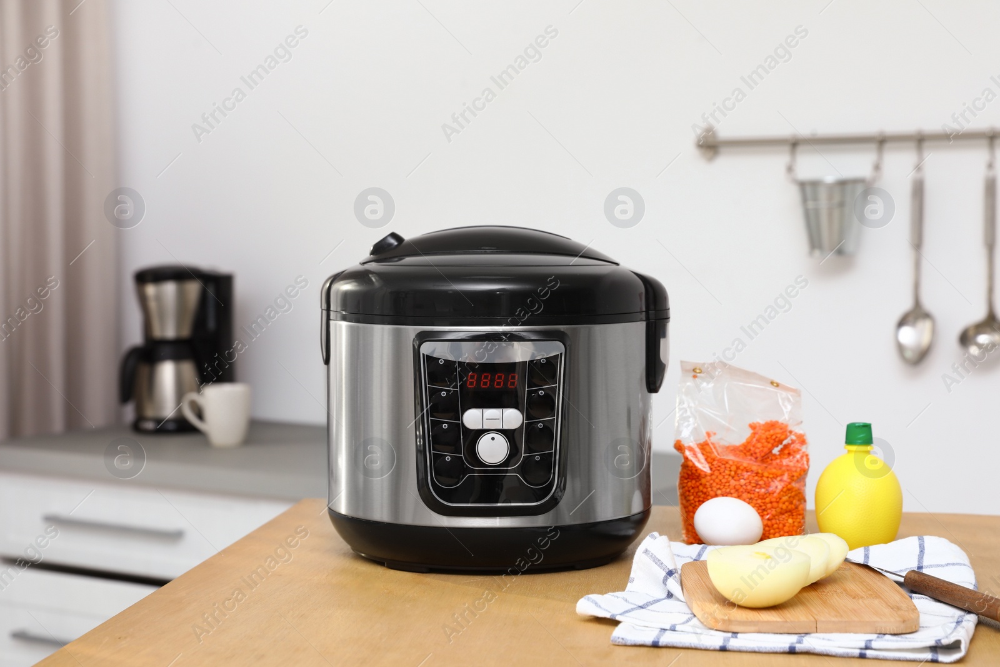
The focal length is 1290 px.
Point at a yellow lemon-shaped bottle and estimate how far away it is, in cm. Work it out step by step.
Pixel: (859, 493)
Opposite edges: (854, 422), (863, 546)
Apparent size = √((863 - 854)² + (546 - 422)²) = 124 px
Physical size ≈ 11.4 cm
Depth = focal length × physical size / apparent size = 1290 × 11.4 / 124 = 118.6 cm
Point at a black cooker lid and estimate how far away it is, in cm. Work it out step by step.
Pixel: (492, 283)
Opposite edges: (330, 280), (666, 292)
Apparent size = √((666 - 330)² + (292 - 280)²) = 336 px
Physical size ≈ 29.5 cm
Depth = focal length × physical size / apparent size = 1290 × 29.5 / 336 = 113.3 cm
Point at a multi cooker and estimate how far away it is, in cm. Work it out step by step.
Pixel: (491, 400)
Opposite edges: (425, 568), (554, 235)
Apparent size = √((554 - 425)² + (568 - 235)²) = 357 px
Physical size ≈ 31.2 cm
Depth = focal length × physical size / apparent size = 1290 × 31.2 / 357 = 112.7 cm
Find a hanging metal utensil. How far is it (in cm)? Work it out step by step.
Pixel: (916, 316)
Opposite edges: (914, 362), (918, 138)
Apparent size = √((918 - 914)² + (362 - 138)²) = 224 px
Physical size ≈ 32.6 cm
Depth = focal length × physical size / apparent size = 1290 × 32.6 / 224 = 187.7 cm
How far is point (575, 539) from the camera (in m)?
1.130
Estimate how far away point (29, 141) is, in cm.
224.1
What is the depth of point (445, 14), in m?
2.139
